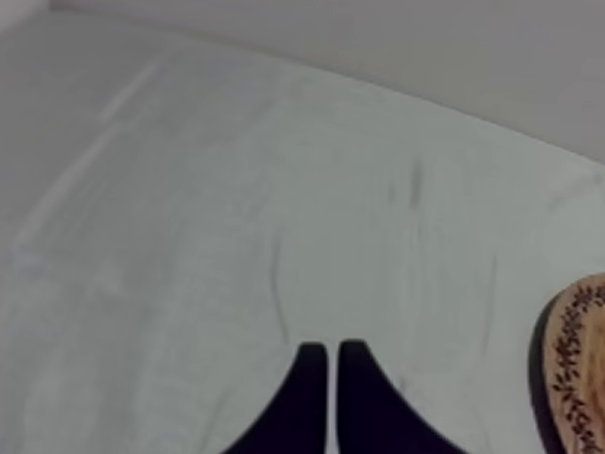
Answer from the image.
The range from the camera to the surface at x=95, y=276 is 358 millimeters.
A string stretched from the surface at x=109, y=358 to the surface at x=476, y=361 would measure 245 millimeters.
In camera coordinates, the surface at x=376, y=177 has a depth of 511 millimeters.
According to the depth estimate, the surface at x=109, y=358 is 314 millimeters from the camera.
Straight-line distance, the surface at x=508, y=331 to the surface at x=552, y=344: 36 millimeters.
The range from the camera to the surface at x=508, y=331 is 401 millimeters.
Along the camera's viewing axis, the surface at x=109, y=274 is 362 millimeters out.
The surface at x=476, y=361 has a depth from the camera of 373 millimeters.
